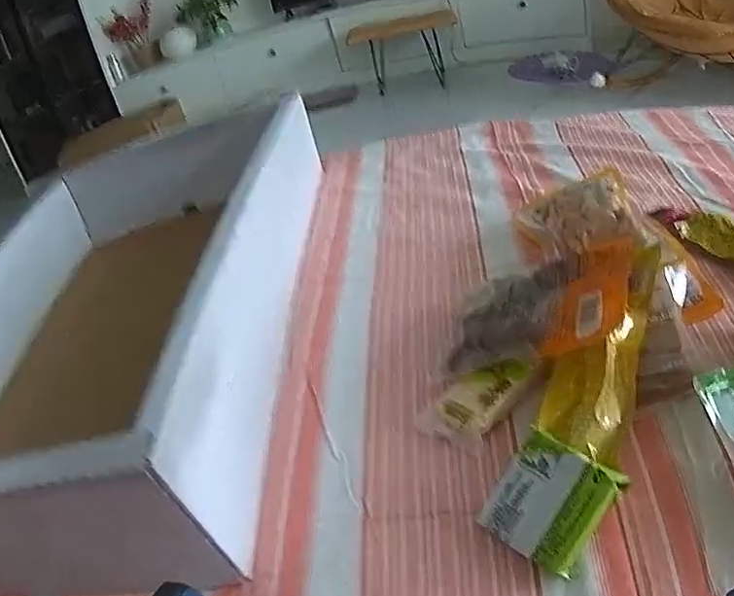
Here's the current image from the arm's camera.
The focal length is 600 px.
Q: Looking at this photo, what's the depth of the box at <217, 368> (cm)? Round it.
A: 32
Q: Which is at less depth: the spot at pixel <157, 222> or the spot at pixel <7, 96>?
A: spot at pixel <157, 222>
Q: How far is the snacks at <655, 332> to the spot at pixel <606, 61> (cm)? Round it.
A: 239
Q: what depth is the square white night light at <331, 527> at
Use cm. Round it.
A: Not visible.
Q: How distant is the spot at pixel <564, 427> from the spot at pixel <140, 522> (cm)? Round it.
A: 21
